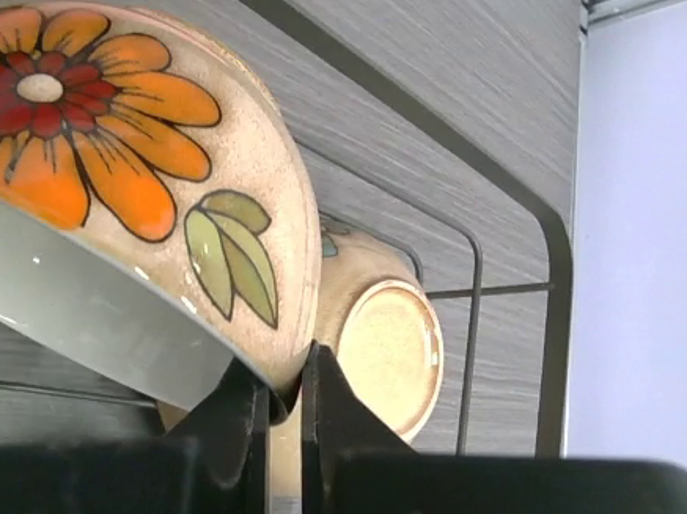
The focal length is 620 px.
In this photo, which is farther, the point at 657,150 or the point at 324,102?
the point at 657,150

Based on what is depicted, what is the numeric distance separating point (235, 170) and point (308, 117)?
21.1 centimetres

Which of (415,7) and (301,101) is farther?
(415,7)

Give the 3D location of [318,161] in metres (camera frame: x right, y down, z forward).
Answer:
(-0.013, -0.049, 0.316)

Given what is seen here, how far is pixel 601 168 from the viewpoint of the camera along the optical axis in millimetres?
641

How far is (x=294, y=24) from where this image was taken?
0.995ft

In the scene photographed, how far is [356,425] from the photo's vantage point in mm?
86

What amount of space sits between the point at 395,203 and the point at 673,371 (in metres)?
0.353

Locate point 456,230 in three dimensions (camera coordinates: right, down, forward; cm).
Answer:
(7.2, -1.7, 40.1)

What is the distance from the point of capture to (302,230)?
0.121 m

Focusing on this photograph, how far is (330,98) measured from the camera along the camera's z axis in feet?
1.070

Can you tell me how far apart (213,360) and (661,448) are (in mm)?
514

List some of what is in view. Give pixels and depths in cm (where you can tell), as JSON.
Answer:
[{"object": "flowered bowl", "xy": [77, 165], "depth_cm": 9.2}, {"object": "dish rack", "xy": [552, 291]}]

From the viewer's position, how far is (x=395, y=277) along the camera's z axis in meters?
0.225

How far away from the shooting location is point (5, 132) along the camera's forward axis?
0.294 feet

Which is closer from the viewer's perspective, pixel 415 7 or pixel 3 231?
pixel 3 231

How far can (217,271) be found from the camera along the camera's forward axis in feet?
0.327

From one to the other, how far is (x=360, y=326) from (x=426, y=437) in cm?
19.2
